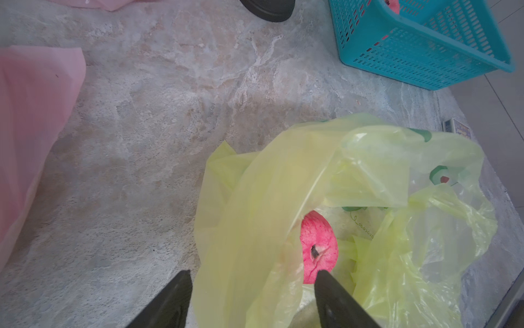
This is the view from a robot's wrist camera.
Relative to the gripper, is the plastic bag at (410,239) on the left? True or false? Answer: False
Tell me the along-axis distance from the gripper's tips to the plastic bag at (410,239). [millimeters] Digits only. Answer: 82
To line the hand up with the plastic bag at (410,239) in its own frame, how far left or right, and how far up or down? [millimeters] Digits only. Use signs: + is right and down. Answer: 167, 63
